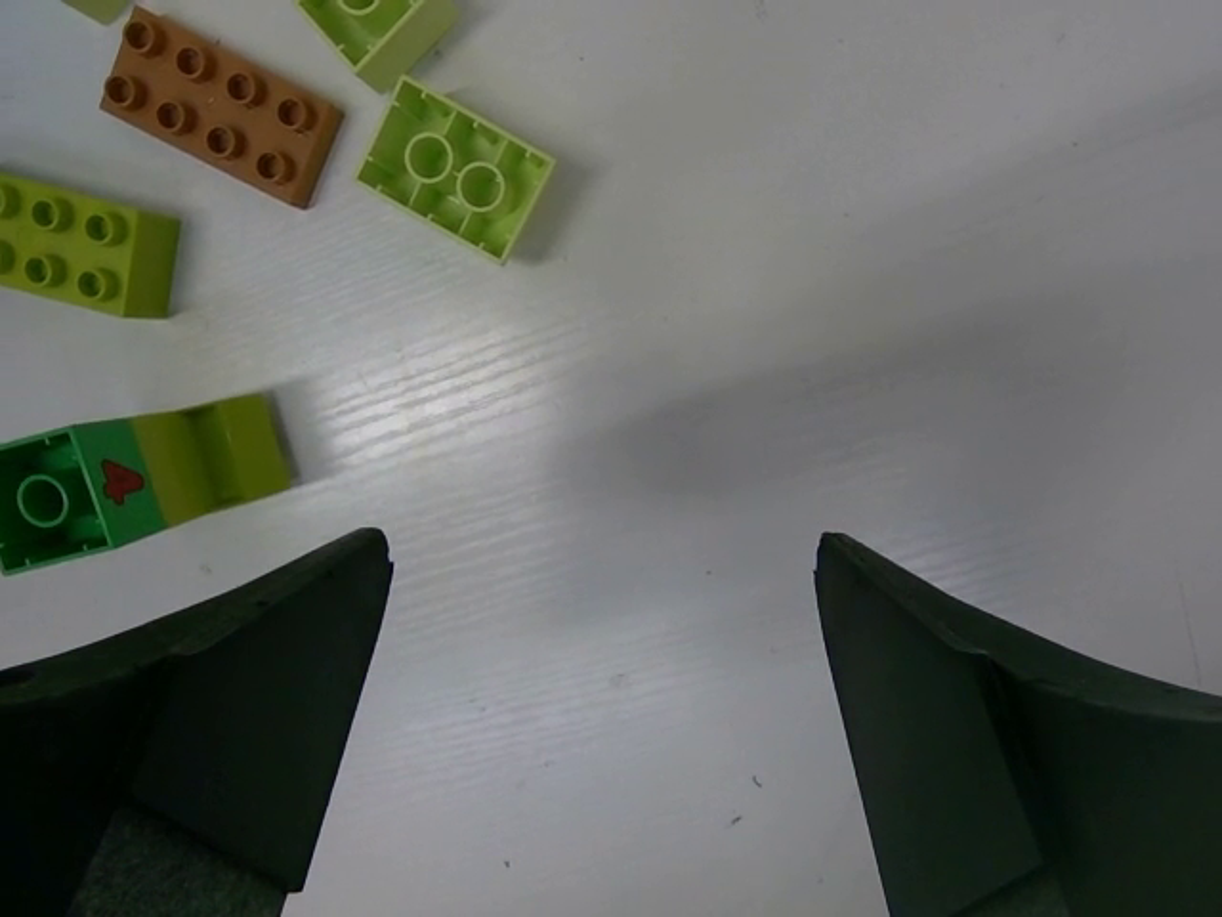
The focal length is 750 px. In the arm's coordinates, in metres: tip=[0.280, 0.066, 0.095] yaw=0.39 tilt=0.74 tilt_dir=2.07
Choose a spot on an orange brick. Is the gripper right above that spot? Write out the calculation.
Orange brick: at (180, 86)
Where the gripper would land: (637, 479)
Gap right in the picture ≈ -0.133 m
Gap up in the picture ≈ 0.114 m
Picture right, in the arm's axes = (cos(yaw), sin(yaw)) = (cos(0.39), sin(0.39)) = (0.925, 0.380)
Picture up, in the arm's axes = (-sin(yaw), cos(yaw)) = (-0.380, 0.925)
Move = gap right * picture right + gap up * picture up = -0.133 * (0.925, 0.380) + 0.114 * (-0.380, 0.925) = (-0.166, 0.055) m
New position = tip + move = (0.280, 0.066) + (-0.166, 0.055) = (0.114, 0.121) m
Length of the move = sqrt((-0.166)^2 + 0.055^2) = 0.175 m
Lined up (within 0.02 m)? 0.175 >= 0.02, so no
